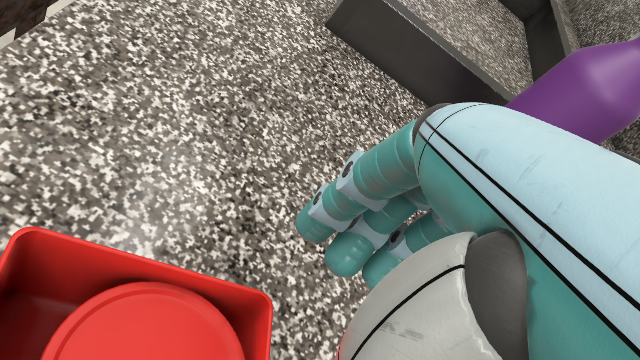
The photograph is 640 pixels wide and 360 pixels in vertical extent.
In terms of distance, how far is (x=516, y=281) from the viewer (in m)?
0.08

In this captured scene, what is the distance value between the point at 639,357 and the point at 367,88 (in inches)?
23.62

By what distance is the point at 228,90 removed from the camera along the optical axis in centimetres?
48.8

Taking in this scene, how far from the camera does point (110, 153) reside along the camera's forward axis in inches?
14.75

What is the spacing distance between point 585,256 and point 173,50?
0.46 metres

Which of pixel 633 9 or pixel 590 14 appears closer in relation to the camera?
pixel 633 9

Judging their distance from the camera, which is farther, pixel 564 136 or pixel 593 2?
pixel 593 2

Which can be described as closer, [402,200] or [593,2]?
[402,200]

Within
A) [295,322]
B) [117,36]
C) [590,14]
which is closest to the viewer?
[295,322]

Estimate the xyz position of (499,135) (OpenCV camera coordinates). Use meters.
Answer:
(0.039, -0.010, 0.106)

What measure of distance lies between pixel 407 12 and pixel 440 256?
0.61 meters

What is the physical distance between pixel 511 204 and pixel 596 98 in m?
0.42

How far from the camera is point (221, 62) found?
0.51 m

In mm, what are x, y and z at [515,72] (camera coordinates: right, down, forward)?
(404, -222, 1007)

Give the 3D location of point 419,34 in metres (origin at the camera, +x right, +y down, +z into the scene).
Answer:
(0.131, -0.192, 0.642)

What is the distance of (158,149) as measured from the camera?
402 mm

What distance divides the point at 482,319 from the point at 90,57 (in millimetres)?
419

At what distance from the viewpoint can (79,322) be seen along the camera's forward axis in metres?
0.24

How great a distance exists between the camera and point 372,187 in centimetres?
17.9

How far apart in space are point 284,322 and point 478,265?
1.028ft

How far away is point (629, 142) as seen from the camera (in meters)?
1.07

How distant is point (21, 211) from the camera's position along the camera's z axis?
0.32m

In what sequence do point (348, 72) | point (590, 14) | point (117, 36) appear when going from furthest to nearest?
1. point (590, 14)
2. point (348, 72)
3. point (117, 36)
